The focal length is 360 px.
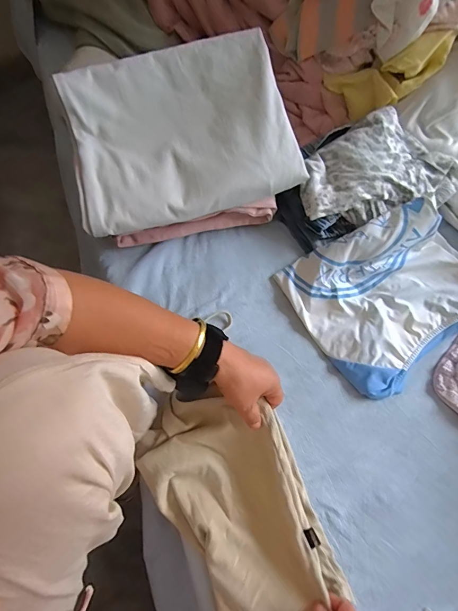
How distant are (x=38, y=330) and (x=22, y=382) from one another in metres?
0.06

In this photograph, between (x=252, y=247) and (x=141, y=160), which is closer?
(x=141, y=160)

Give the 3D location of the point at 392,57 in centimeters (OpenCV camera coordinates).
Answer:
(23.2, -35.2, 51.5)

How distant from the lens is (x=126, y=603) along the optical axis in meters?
0.78

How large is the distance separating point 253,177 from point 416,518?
482 mm

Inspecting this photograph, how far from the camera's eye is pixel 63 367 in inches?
9.38

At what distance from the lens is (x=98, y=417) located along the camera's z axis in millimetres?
241

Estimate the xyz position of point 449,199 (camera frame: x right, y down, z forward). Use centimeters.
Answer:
(33.5, -16.1, 55.1)

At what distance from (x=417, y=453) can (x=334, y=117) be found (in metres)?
0.52

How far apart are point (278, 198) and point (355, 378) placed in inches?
11.21

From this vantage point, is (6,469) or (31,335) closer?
(6,469)

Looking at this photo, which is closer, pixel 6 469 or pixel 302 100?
pixel 6 469

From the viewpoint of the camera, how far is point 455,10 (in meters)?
0.47

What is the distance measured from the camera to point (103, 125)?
0.51 m

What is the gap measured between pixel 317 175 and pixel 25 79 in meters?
1.07

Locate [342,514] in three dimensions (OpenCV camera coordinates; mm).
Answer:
(142, 263, 456)

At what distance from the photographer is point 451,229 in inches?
21.89

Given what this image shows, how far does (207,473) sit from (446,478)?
30.6cm

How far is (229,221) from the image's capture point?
558 millimetres

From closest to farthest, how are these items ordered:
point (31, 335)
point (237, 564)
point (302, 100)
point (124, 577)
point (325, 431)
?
1. point (31, 335)
2. point (237, 564)
3. point (325, 431)
4. point (302, 100)
5. point (124, 577)

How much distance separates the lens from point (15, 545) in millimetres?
204

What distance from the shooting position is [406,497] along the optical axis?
46.0 cm

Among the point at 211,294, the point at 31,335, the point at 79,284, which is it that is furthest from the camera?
the point at 211,294
